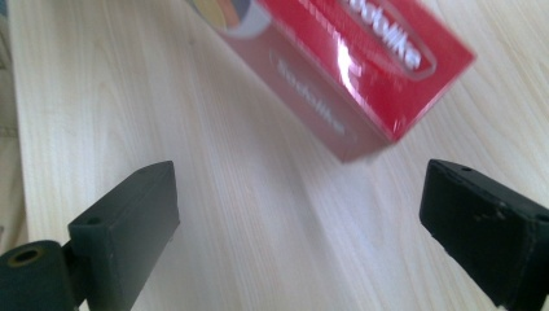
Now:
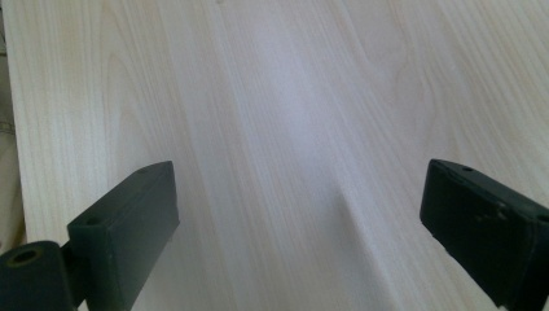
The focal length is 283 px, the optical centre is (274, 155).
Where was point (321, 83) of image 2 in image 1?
[270, 111]
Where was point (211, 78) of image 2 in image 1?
[182, 105]
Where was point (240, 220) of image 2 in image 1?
[201, 221]
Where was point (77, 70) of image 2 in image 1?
[72, 97]
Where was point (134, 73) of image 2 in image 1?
[119, 100]
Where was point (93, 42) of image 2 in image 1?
[87, 73]
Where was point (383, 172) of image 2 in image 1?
[316, 184]
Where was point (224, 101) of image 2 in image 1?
[192, 125]
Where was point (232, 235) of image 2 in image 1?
[194, 232]
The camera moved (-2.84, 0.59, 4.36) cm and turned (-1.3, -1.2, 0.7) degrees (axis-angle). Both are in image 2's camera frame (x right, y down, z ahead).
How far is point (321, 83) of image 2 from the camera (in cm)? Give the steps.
Same point in image 1: (270, 111)
Lens distortion: small
Corrected for the turn = (270, 111) rotated by (1.3, 1.2, -0.7) degrees = (275, 104)
Shift in x = 275 - 321 = -46 px
Pixels from centre = 275 - 274 = 1 px
Depth = (focal length · move right - pixels from centre · move ahead) / shift = (283 · (-2.84) - 1 · 4.36) / (-46) = (-803.72 - 4.36) / (-46) = -808.08 / (-46) = 17.6 cm
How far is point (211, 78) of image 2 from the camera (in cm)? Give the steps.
Same point in image 1: (182, 105)
Lens distortion: small
Corrected for the turn = (182, 105) rotated by (1.3, 1.2, -0.7) degrees = (187, 100)
Shift in x = 187 - 211 = -24 px
Pixels from centre = 187 - 274 = -87 px
Depth = (focal length · move right - pixels from centre · move ahead) / shift = (283 · (-2.84) - (-87) · 4.36) / (-24) = (-803.72 - (-379.32)) / (-24) = -424.4 / (-24) = 17.7 cm
